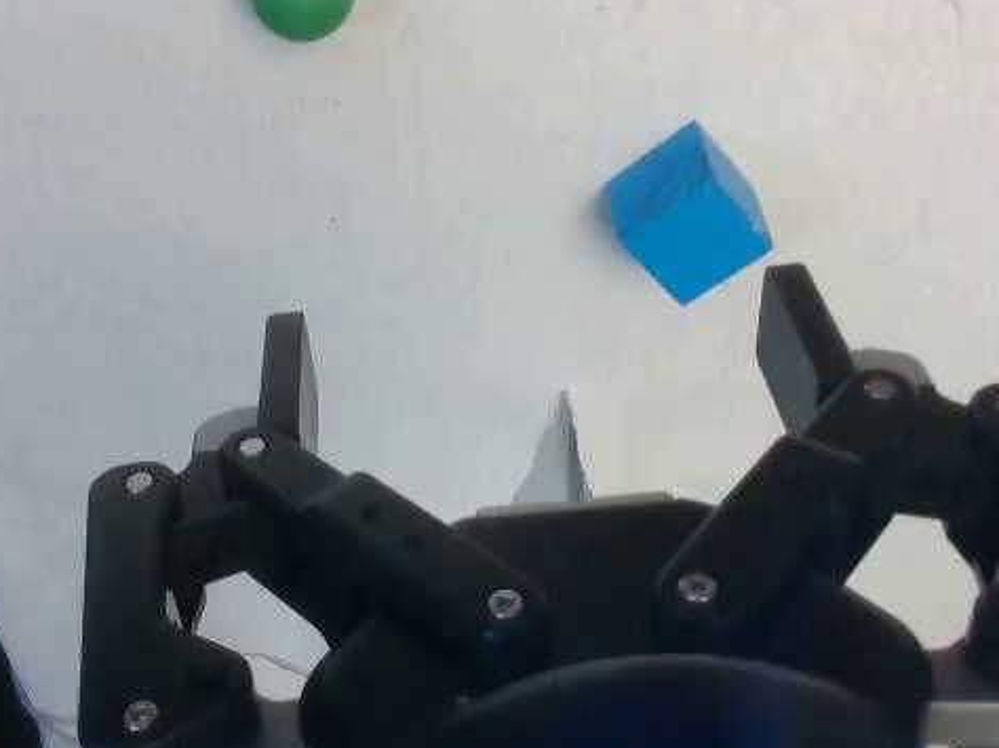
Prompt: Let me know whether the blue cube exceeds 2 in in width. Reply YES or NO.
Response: YES

